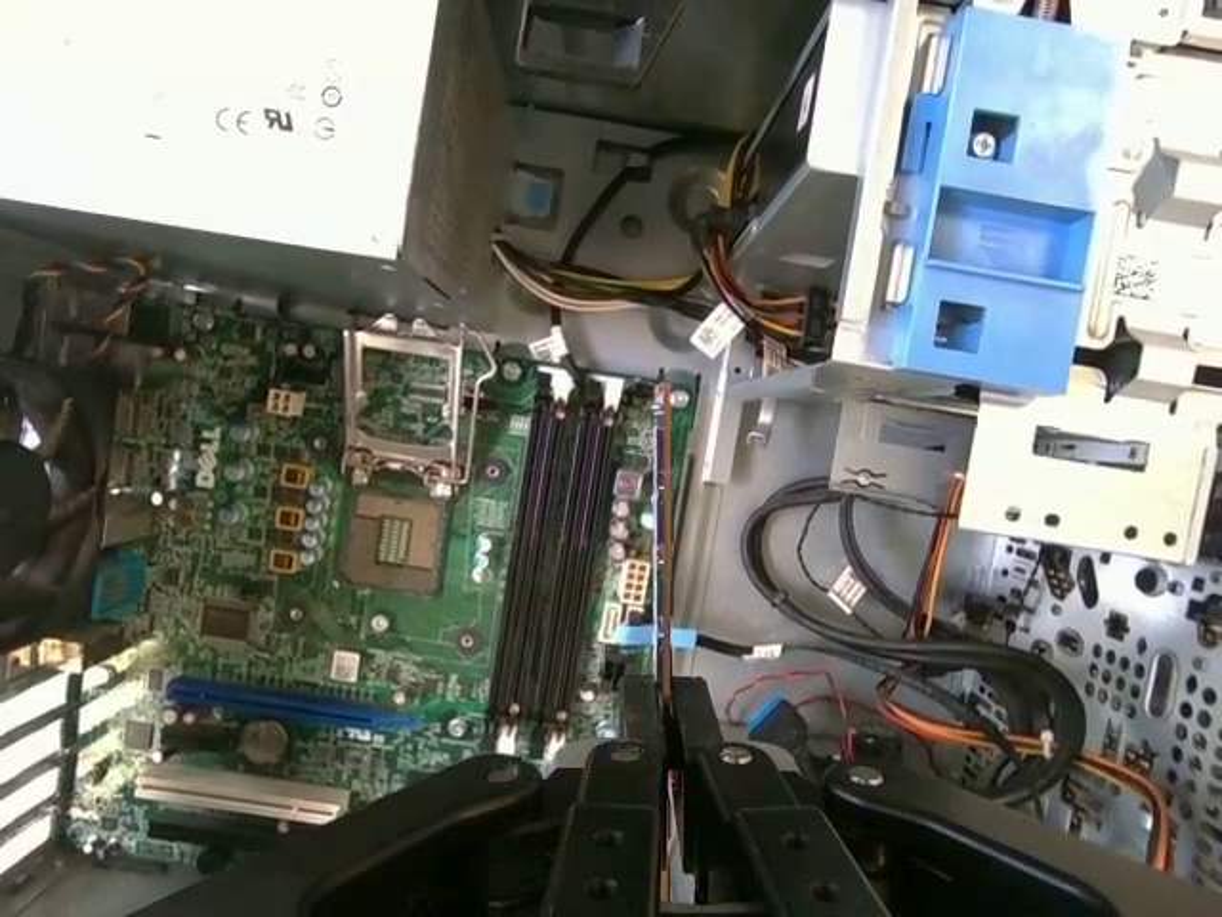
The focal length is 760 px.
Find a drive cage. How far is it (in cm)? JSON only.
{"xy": [1070, 480], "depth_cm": 18.3}
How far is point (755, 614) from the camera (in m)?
0.35
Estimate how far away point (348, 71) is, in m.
0.18
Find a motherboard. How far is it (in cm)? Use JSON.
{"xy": [231, 575], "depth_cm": 32.7}
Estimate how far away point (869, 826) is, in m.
0.10
